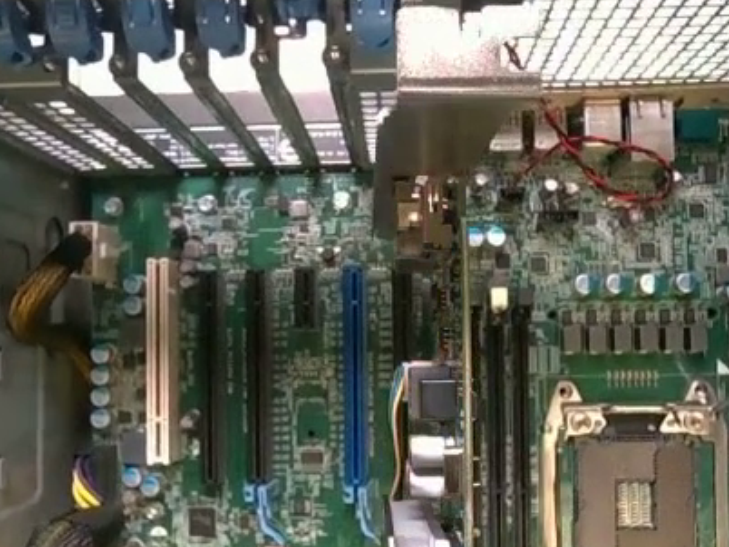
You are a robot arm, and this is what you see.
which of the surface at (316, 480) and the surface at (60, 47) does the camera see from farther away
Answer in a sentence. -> From the camera's viewpoint, the farther of the surface at (316, 480) and the surface at (60, 47) is the surface at (316, 480).
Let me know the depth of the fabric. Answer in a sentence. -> I don't see the fabric anywhere in the frame.
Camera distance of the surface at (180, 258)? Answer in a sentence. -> The estimated depth of the surface at (180, 258) from the camera is 31 cm.
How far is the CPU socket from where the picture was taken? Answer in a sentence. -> The camera is separated from the CPU socket by 29 cm.
